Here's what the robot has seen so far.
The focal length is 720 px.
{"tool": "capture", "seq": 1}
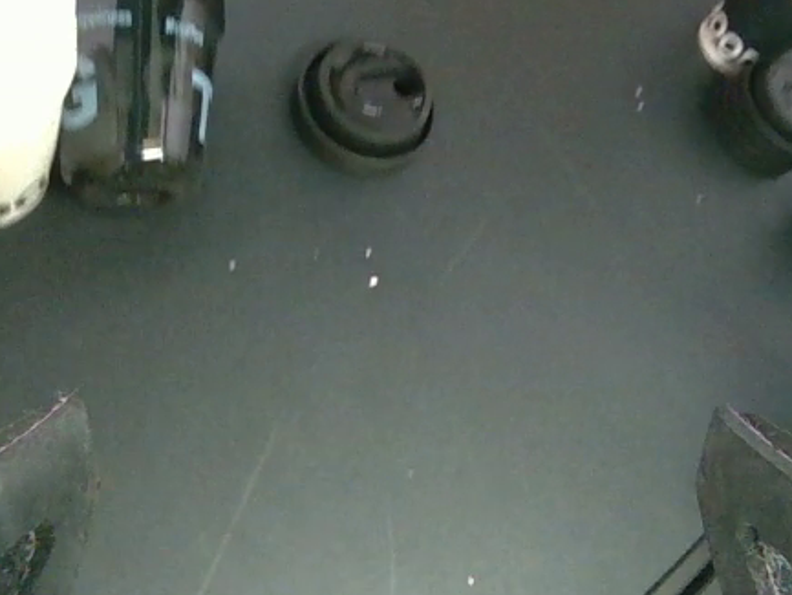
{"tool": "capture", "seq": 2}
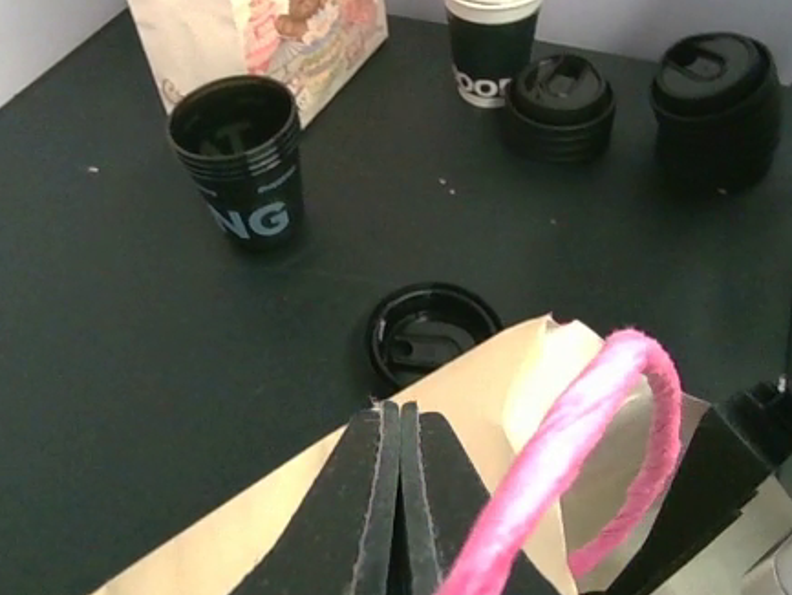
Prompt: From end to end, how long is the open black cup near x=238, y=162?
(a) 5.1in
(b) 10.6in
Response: (a)

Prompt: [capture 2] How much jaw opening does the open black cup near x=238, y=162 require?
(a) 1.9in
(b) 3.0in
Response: (b)

